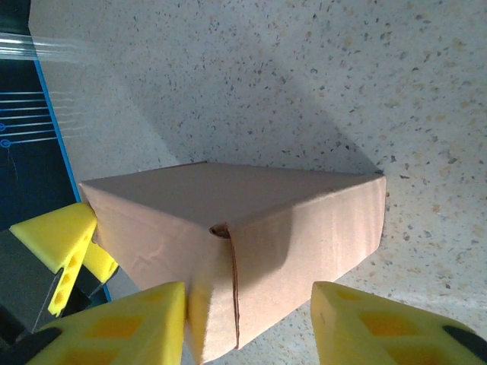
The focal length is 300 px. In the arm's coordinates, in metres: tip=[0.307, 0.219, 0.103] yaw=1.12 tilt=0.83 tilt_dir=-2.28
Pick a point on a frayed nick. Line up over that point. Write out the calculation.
Frayed nick: pixel (221, 229)
Going straight down, the gripper lands at: (249, 296)
Offset right in the image ≈ -0.004 m
Offset up in the image ≈ 0.024 m
Image right, in the arm's axes = (cos(yaw), sin(yaw)) = (cos(1.12), sin(1.12)) = (0.436, 0.900)
Image up, in the arm's axes = (-sin(yaw), cos(yaw)) = (-0.900, 0.436)
Move = offset right × image right + offset up × image up = -0.004 × (0.436, 0.900) + 0.024 × (-0.900, 0.436) = (-0.023, 0.007) m
Target = tip + move = (0.307, 0.219) + (-0.023, 0.007) = (0.284, 0.226) m
Length of the move = √((-0.023)² + 0.007²) = 0.024 m
Already lined up (within 0.02 m)? 0.024 ≥ 0.02, so no
